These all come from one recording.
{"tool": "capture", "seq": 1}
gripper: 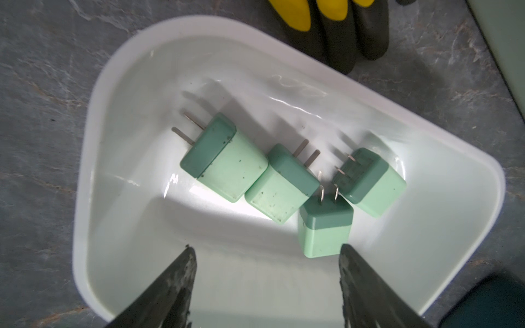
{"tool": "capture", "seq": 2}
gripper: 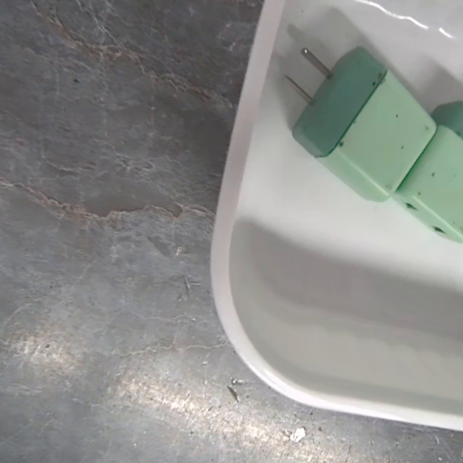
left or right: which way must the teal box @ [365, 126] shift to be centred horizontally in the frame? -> Left.
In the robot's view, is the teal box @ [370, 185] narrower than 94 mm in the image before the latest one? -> Yes.
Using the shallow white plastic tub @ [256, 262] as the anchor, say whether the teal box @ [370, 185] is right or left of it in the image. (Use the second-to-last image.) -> Right.
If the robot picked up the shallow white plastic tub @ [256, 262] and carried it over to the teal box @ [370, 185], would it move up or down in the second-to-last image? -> Up.
